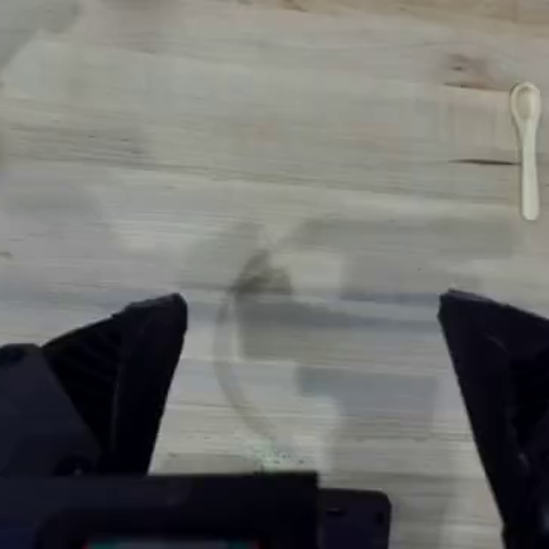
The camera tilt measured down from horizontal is 87 degrees.
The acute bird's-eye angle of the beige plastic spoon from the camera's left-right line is 89 degrees.
